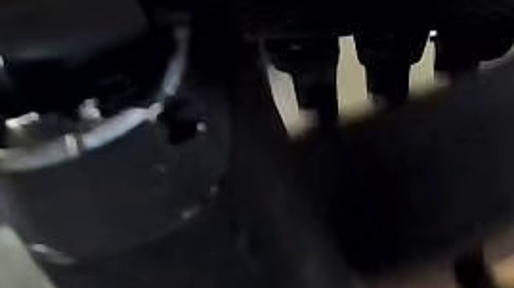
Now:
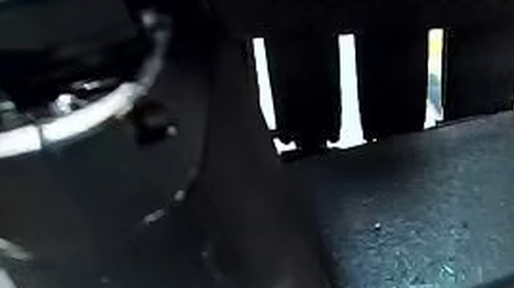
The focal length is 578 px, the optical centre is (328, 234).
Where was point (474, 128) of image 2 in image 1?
moved
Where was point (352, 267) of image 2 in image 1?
moved
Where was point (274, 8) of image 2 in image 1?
on the gripper
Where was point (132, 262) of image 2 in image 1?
on the gripper
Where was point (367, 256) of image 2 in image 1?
moved
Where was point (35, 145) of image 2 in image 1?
moved
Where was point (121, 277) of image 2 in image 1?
on the gripper
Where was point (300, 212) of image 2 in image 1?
on the gripper
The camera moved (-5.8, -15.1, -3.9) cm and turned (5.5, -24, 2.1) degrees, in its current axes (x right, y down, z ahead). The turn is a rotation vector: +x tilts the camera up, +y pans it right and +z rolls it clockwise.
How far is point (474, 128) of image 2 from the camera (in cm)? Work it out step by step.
In image 1: it moved, so can't triangulate
Depth by eye ≈ 9.1 cm
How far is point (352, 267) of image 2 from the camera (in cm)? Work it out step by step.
In image 1: it moved, so can't triangulate
Depth by eye ≈ 8.4 cm
